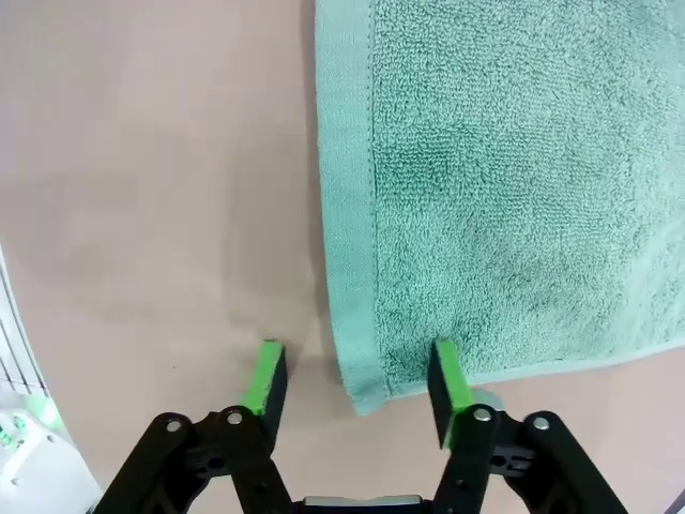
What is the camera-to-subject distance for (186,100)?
4.40 inches

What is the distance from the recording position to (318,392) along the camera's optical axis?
157 millimetres

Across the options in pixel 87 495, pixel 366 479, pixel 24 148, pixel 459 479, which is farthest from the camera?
pixel 87 495

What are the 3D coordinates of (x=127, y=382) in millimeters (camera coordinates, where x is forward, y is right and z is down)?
(152, -98, 53)

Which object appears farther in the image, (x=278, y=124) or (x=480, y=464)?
(x=278, y=124)

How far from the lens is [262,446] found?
92 mm

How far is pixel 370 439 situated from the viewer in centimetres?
17.1

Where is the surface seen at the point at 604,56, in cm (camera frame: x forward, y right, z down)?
(11.0, 10.1, -8.2)

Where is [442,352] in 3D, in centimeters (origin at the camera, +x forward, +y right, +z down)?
(13.4, 3.5, 3.1)

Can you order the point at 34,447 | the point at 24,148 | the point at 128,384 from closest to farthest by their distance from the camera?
1. the point at 24,148
2. the point at 128,384
3. the point at 34,447

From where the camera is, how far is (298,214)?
129 millimetres

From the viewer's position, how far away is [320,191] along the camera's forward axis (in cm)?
12.7

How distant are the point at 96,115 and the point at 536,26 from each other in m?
0.159

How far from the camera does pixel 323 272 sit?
5.42 inches

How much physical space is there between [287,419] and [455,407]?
0.086m

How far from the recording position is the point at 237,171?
0.122 meters

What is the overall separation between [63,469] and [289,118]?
0.450 meters

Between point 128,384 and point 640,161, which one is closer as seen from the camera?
point 640,161

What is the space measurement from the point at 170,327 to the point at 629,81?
21.1 cm

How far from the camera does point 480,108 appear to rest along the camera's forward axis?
4.65 inches

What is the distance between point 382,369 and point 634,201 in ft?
0.433

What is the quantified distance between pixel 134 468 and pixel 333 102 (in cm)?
12.1
